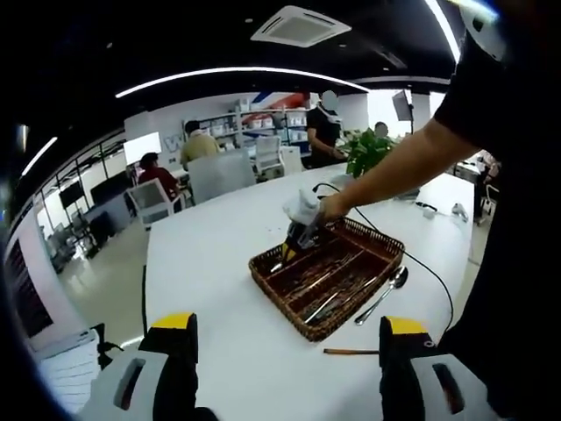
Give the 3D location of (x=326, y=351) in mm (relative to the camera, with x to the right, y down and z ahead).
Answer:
(64, 224, 274)

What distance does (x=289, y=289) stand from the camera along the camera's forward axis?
408 millimetres

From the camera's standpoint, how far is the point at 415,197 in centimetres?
75.4

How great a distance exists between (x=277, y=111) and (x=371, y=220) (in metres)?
5.083

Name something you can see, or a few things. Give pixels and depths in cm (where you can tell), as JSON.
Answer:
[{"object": "black cable", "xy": [429, 270]}, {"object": "loose spoon", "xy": [384, 293], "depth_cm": 37.0}, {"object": "wicker tray", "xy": [307, 324]}, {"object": "white desk", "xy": [210, 263], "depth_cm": 50.7}, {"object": "thin brown stick", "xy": [351, 352], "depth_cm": 26.5}]

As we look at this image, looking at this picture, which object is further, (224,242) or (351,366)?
(224,242)

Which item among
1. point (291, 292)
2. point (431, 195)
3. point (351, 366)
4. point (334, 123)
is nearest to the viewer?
point (351, 366)

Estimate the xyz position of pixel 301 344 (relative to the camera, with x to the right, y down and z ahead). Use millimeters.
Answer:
(21, 217, 293)

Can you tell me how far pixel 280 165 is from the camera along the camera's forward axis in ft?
9.711

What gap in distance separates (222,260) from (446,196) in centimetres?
123.3

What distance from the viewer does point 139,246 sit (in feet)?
6.942

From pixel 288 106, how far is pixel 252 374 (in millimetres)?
6032

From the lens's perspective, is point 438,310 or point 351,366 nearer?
point 351,366

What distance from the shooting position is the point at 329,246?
1.639 feet

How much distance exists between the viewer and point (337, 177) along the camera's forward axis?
1.123 meters

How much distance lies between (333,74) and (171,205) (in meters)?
5.296

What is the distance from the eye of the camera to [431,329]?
25.6cm

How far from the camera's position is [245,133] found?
14.529ft
